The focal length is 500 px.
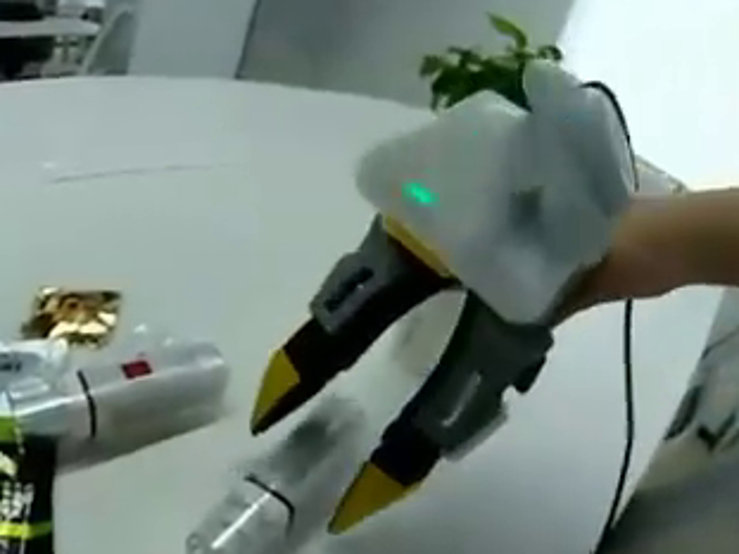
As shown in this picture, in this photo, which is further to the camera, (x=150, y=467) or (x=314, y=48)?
(x=314, y=48)

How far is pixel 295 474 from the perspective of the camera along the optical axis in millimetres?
218

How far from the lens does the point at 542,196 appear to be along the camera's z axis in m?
0.133

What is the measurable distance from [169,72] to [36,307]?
2.824 m

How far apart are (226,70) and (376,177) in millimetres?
3181

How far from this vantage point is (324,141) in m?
0.880

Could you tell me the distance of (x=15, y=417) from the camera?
0.625ft

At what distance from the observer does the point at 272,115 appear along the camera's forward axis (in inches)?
37.61

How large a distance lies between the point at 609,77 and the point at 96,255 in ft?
8.244

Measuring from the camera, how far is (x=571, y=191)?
0.424 ft

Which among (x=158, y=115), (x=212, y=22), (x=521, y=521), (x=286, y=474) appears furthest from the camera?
(x=212, y=22)

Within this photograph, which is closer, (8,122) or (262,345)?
(262,345)

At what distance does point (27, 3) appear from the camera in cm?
211.2

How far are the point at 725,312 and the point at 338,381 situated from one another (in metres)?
2.317

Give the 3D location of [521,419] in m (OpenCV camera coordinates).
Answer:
(0.117, 0.105, 0.361)

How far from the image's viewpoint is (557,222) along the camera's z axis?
13.5 cm

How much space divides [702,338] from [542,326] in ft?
2.437

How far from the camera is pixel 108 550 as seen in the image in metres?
0.177

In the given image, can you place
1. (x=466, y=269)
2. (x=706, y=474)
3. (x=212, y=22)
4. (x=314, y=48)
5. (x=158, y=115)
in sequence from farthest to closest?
(x=314, y=48), (x=212, y=22), (x=158, y=115), (x=706, y=474), (x=466, y=269)

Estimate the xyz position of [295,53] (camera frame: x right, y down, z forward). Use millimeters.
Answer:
(-491, -1610, 3331)

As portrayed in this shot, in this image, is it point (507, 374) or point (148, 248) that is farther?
point (148, 248)

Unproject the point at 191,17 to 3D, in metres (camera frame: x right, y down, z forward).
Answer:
(-0.982, -1.548, 2.533)

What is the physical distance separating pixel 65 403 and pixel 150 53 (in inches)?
112.88
